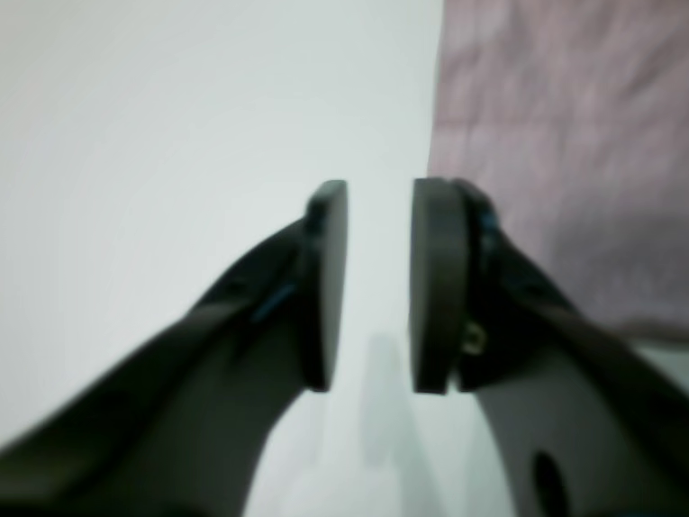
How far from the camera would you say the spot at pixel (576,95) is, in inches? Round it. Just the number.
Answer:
8
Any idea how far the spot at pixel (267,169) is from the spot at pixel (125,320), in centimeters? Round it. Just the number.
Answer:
10
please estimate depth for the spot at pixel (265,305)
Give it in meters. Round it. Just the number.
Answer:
0.08
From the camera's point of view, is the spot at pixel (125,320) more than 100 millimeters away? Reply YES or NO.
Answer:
YES
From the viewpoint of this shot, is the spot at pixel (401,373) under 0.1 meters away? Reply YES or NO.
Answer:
NO
